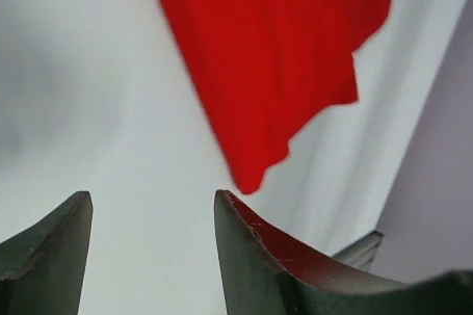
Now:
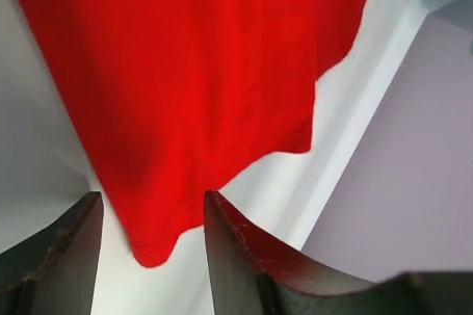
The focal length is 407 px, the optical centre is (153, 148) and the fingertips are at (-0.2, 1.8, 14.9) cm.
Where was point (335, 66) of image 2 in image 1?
[372, 36]
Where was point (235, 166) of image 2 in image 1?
[302, 118]
